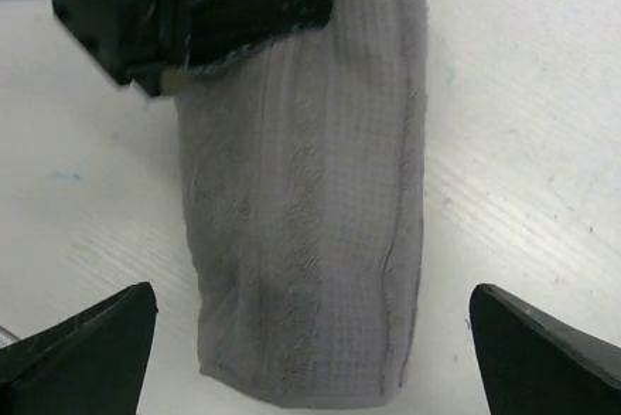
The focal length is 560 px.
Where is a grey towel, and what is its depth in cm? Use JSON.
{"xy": [303, 140], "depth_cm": 19.2}
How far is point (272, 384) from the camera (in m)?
0.19
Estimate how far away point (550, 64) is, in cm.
27.3
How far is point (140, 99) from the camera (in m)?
0.28
